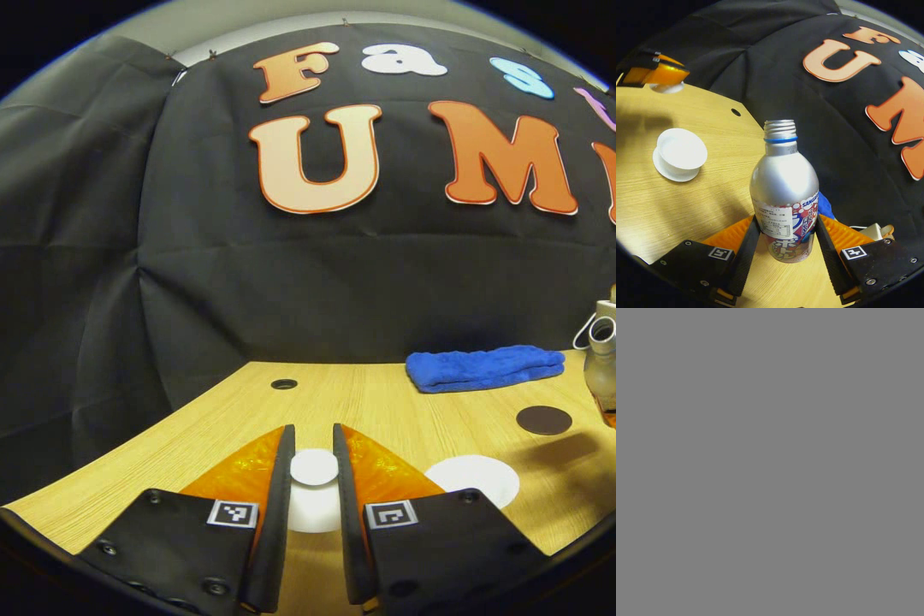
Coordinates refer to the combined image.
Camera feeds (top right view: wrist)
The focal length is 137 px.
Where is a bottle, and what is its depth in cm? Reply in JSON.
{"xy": [784, 188], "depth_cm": 9.4}
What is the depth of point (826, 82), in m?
0.436
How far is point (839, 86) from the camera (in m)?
0.417
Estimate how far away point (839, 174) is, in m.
0.474
